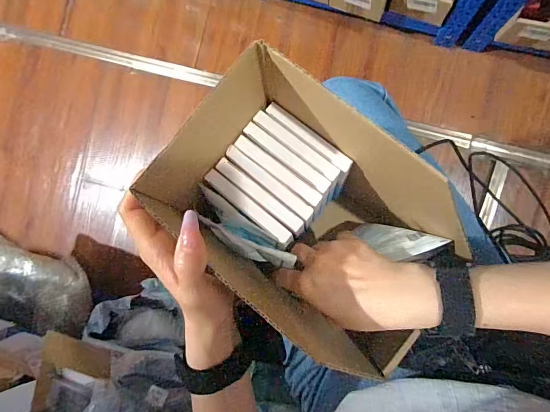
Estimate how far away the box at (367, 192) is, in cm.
31.6
